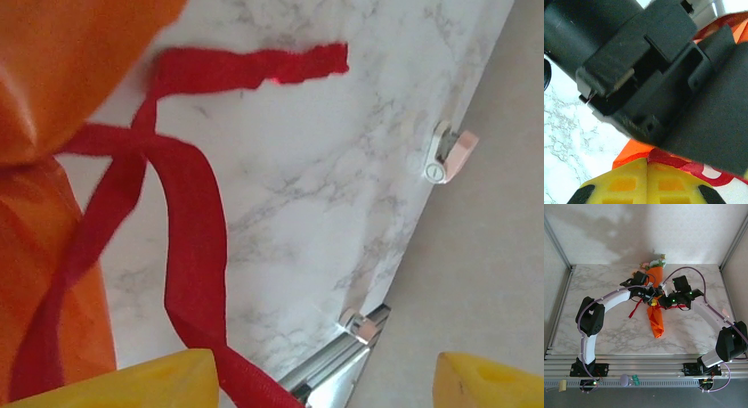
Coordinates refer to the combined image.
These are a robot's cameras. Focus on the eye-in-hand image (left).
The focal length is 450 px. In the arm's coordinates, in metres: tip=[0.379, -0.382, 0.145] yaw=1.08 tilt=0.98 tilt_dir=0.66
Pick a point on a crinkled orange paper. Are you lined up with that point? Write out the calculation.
Crinkled orange paper: pixel (38, 44)
Spot straight below the gripper: (105, 212)
Error right in the image ≈ -0.003 m
Error up in the image ≈ 0.056 m
Image right, in the arm's axes = (cos(yaw), sin(yaw)) = (cos(1.08), sin(1.08)) = (0.471, 0.882)
Image up, in the arm's axes = (-sin(yaw), cos(yaw)) = (-0.882, 0.471)
Move = error right × image right + error up × image up = -0.003 × (0.471, 0.882) + 0.056 × (-0.882, 0.471) = (-0.051, 0.024) m
New position = tip + move = (0.379, -0.382) + (-0.051, 0.024) = (0.328, -0.358) m
Distance to move = √((-0.051)² + 0.024²) = 0.056 m
Lined up (within 0.02 m)? 0.056 ≥ 0.02, so no
